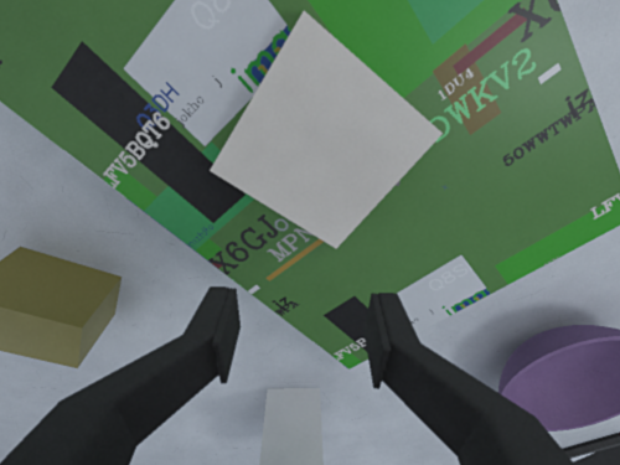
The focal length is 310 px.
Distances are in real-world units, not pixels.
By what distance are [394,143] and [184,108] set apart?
0.252ft

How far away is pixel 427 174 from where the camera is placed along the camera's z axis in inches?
5.04

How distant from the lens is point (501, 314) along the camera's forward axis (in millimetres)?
188

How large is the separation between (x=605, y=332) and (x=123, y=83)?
0.809 feet

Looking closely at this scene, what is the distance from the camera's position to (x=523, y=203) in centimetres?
13.6

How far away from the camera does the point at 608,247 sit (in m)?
0.16

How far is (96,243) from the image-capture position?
0.516 ft

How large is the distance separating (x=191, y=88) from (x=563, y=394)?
284 mm

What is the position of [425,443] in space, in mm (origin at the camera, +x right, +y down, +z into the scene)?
(98, 178, 265)

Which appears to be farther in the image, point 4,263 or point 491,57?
point 4,263

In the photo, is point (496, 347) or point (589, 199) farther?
point (496, 347)

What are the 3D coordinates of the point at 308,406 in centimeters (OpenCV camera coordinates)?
(-0.1, 11.6, 21.0)

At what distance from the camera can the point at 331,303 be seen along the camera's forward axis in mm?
164

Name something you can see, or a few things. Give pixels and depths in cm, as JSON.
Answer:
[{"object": "block", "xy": [50, 306], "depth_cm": 13.9}, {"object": "bowl", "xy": [569, 376], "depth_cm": 21.1}, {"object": "book", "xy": [434, 227], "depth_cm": 14.1}, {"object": "tile", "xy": [323, 137], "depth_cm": 11.1}, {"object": "pencil", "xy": [595, 444], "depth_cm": 26.1}]

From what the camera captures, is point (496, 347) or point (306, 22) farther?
point (496, 347)

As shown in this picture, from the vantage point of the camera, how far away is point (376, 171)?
0.387 ft

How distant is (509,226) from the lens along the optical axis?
142 mm

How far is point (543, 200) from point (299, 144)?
10.8cm
